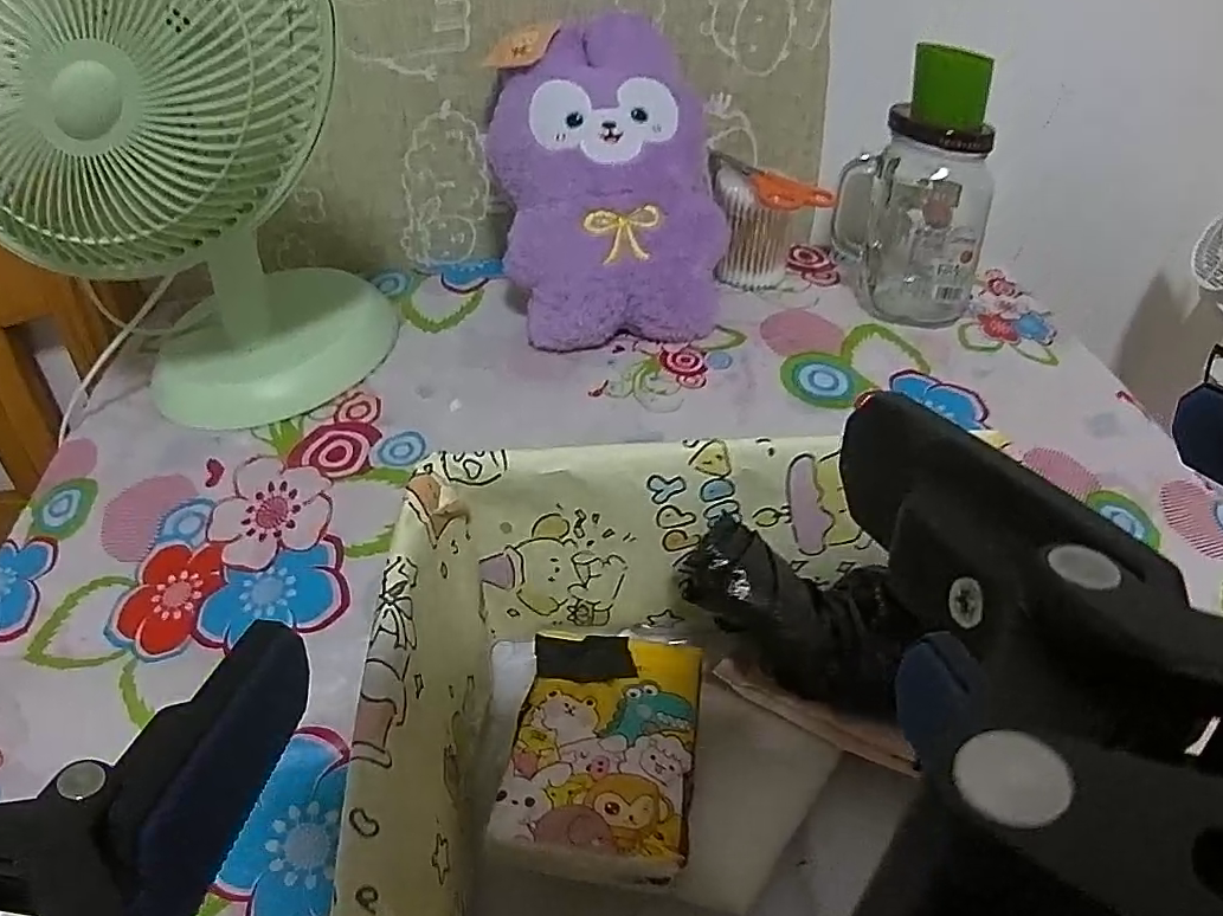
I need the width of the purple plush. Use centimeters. 12.5
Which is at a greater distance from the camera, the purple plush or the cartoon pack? purple plush
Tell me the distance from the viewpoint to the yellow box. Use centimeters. 16.3
